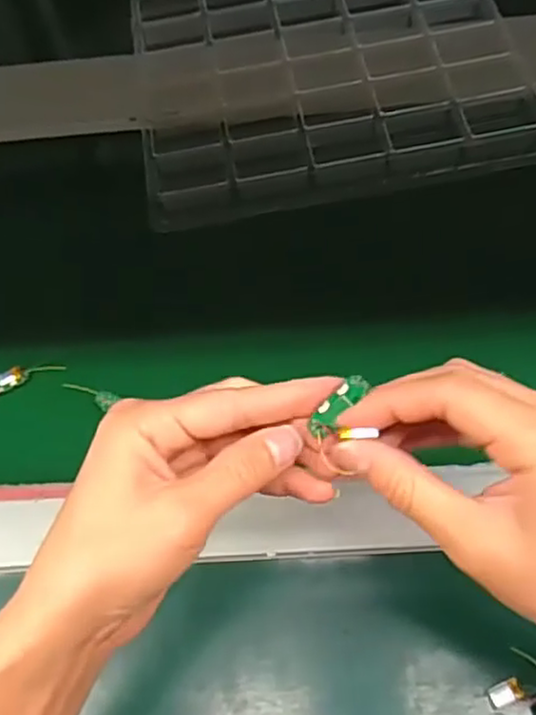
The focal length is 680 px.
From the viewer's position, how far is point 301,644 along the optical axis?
37.2 cm

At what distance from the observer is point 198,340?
80.2cm

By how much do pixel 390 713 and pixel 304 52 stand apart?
46.7 cm

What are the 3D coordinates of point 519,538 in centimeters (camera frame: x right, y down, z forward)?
(8.5, 6.1, 23.2)

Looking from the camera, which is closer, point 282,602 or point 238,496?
point 238,496

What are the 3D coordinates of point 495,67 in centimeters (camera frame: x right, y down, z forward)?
(17.7, -22.5, 52.5)

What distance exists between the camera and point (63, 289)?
2.423ft

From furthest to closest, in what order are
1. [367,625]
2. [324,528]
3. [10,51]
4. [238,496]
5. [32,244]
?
[10,51]
[32,244]
[324,528]
[367,625]
[238,496]

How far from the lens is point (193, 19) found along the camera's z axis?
574 millimetres

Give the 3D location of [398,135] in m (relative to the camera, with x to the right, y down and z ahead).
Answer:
(0.098, -0.167, 0.507)

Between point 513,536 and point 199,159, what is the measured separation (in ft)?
1.189

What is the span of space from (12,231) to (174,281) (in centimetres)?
17.6

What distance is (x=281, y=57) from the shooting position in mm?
534

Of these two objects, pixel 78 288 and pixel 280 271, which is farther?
pixel 280 271

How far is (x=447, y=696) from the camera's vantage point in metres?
0.350

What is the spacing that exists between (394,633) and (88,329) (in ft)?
1.658

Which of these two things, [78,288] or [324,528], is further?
[78,288]

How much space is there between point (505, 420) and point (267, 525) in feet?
0.697

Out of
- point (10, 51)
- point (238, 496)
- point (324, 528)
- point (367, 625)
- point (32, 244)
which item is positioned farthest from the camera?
point (10, 51)

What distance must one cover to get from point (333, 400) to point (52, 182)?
53.9 centimetres

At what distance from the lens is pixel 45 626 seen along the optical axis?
233mm

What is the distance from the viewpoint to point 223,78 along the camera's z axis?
1.727 ft

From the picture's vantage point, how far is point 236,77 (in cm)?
52.5
